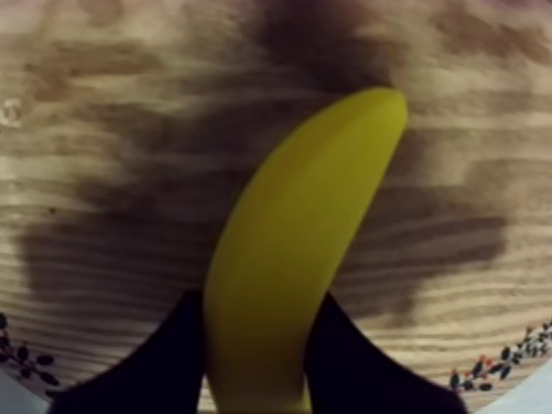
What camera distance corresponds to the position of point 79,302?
129mm

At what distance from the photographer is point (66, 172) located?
0.369 ft

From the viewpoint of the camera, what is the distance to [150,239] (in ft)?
0.405

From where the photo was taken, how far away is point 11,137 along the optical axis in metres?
0.106

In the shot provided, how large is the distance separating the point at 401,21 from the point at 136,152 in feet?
0.262

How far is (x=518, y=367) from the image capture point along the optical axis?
5.93 inches

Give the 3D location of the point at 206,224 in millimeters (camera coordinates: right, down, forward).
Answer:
(-20, 5, 123)

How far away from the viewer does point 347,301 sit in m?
0.138

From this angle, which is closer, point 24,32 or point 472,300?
point 24,32

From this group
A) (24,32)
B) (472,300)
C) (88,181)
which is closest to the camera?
(24,32)

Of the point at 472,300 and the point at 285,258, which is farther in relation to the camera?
the point at 472,300

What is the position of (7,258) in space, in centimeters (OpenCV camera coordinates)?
(-8.7, 1.7, 11.9)

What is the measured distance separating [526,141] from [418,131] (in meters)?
0.039

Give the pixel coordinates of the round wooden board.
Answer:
(55, 132)

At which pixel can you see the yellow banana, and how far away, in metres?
(298, 242), 0.094 metres

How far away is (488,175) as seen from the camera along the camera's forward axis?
0.122m

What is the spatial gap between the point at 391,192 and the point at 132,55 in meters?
0.082

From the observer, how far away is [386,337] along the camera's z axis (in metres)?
0.145

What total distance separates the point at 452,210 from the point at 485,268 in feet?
0.091
